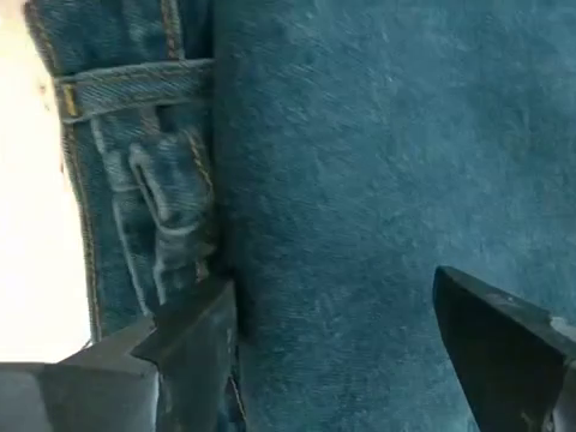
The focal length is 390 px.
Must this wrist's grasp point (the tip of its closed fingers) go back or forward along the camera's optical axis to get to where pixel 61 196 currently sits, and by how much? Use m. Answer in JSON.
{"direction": "forward", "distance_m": 0.035}

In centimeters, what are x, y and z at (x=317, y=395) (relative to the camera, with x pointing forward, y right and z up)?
(10.4, 0.8, -4.8)

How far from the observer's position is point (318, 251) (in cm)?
10.0

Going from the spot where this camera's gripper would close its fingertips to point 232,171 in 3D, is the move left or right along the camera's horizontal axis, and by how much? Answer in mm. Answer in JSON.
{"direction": "left", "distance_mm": 27}

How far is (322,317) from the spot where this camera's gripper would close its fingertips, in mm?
11

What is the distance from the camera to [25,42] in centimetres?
13.1

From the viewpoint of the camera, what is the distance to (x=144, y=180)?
9.5 cm

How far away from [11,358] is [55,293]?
0.098 ft

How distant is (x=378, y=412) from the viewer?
10.9 cm

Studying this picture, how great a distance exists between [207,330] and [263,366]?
0.03 m

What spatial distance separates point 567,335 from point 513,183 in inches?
2.79

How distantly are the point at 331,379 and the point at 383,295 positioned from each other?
27 mm

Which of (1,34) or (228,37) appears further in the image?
(1,34)

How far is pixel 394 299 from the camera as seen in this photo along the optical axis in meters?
0.11

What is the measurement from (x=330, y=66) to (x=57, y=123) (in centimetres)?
10.1

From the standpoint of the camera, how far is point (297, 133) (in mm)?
96

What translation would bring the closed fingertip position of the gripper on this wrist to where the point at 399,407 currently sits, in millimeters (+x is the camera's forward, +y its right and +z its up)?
(2, 18, -37)

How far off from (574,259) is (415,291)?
0.215 ft

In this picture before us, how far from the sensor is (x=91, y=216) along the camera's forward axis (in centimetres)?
11.4

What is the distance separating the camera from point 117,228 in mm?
112

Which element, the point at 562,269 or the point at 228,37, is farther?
the point at 562,269

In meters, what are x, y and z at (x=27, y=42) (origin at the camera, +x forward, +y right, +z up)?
(0.131, -0.087, 0.058)

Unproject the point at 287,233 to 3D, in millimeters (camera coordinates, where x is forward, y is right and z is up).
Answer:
(98, 0, -4)

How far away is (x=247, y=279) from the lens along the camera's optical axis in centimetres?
9.9
